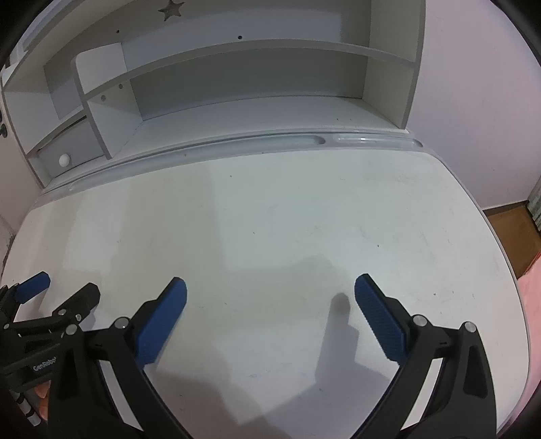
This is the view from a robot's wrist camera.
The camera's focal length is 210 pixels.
Estimate the distance from the camera to pixel (142,152).
A. 6.0 centimetres
B. 24.5 centimetres
C. 12.1 centimetres
Answer:
B
Estimate the distance from the camera to pixel (167,128).
A. 13.4 centimetres
B. 28.9 centimetres
C. 133.7 centimetres
D. 62.1 centimetres
Answer:
B
Estimate the distance from the camera to pixel (154,221).
A. 3.7 centimetres
B. 7.7 centimetres
C. 16.4 centimetres
Answer:
C
Estimate the distance from the camera to pixel (203,55).
A. 24.4 centimetres
B. 17.0 centimetres
C. 35.0 centimetres
Answer:
B
Estimate the distance from the camera to pixel (180,333).
A. 10.4 centimetres
B. 19.8 centimetres
Answer:
A
Estimate the distance from the camera to pixel (230,179).
A. 19.3 centimetres
B. 9.0 centimetres
C. 28.2 centimetres
D. 13.2 centimetres
Answer:
A
